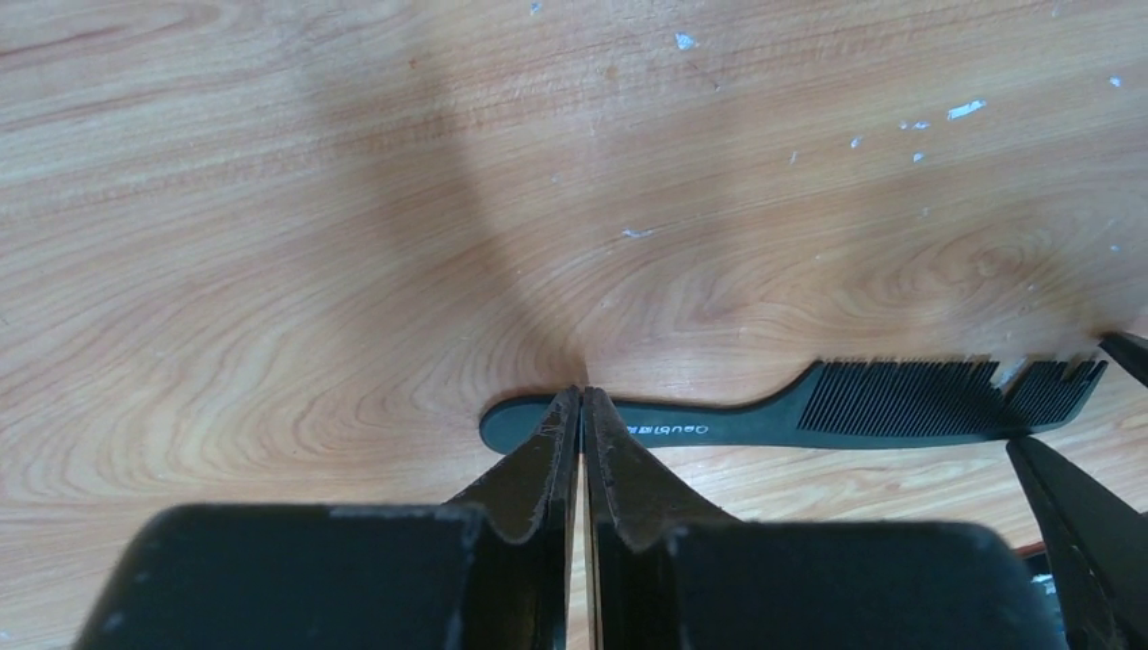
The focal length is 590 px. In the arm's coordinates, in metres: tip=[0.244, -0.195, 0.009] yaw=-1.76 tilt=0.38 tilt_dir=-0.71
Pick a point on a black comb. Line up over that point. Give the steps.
Black comb: at (858, 405)
Spot straight below the gripper: (575, 387)
Offset right in the picture ≈ 0.088 m
Offset up in the picture ≈ -0.020 m
Picture right, in the arm's axes = (cos(yaw), sin(yaw)) = (cos(-1.76), sin(-1.76)) = (-0.188, -0.982)
Picture up, in the arm's axes = (-sin(yaw), cos(yaw)) = (0.982, -0.188)
Move = offset right × picture right + offset up × picture up = 0.088 × (-0.188, -0.982) + (-0.020) × (0.982, -0.188) = (-0.036, -0.083) m
Target = tip + move = (0.244, -0.195) + (-0.036, -0.083) = (0.208, -0.278) m
Distance to move = √((-0.036)² + (-0.083)²) = 0.090 m
Lined up before the move (within 0.02 m)? 0.090 ≥ 0.02, so no
